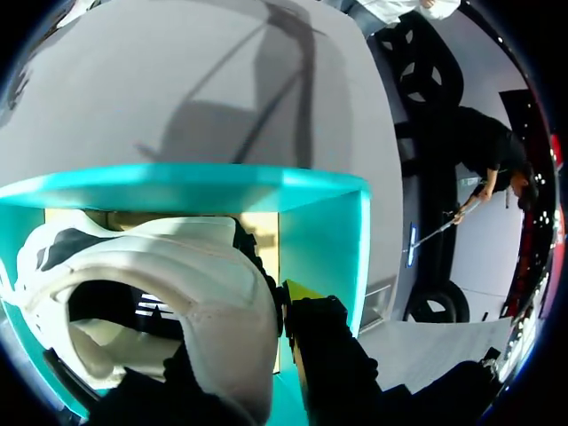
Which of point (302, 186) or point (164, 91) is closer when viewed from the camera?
point (302, 186)

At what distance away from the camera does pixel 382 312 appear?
32.2 centimetres

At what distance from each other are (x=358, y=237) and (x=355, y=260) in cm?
1.5

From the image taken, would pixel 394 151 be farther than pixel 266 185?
Yes

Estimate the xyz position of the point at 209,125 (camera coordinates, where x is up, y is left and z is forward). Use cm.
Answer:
(10.6, 8.5, 20.2)

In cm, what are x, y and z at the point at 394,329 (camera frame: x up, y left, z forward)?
(-23.1, -22.9, 26.3)

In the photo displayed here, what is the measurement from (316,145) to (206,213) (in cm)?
17.5

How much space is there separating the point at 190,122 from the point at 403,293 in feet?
7.436

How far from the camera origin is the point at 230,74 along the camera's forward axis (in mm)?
208

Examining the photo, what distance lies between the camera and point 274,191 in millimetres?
101

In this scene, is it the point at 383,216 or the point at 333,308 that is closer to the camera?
the point at 333,308

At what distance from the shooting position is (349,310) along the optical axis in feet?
0.353

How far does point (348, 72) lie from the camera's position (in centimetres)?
28.7

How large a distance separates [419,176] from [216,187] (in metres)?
2.246

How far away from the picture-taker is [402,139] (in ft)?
4.972

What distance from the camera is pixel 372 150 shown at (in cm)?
29.8

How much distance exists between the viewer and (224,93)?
0.207 m
